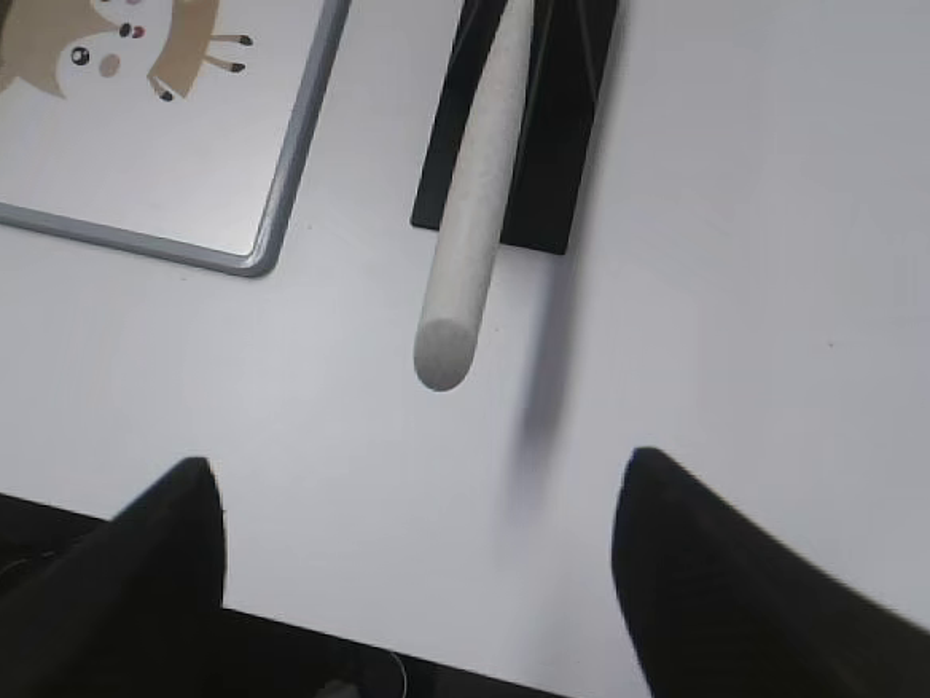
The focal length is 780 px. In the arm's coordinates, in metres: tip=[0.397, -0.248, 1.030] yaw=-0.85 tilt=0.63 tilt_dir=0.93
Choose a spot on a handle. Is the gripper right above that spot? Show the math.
Handle: at (481, 182)
Spot straight below the gripper: (495, 505)
Error right in the picture ≈ 0.005 m
Error up in the picture ≈ 0.095 m
Picture right, in the arm's axes = (cos(yaw), sin(yaw)) = (cos(-0.85), sin(-0.85)) = (0.660, -0.751)
Picture up, in the arm's axes = (-sin(yaw), cos(yaw)) = (0.751, 0.660)
Move = error right × picture right + error up × picture up = 0.005 × (0.660, -0.751) + 0.095 × (0.751, 0.660) = (0.075, 0.059) m
Goal = tip + move = (0.397, -0.248) + (0.075, 0.059) = (0.472, -0.189) m
Length of the move = √(0.075² + 0.059²) = 0.095 m
Lined up (within 0.02 m)? 0.095 ≥ 0.02, so no
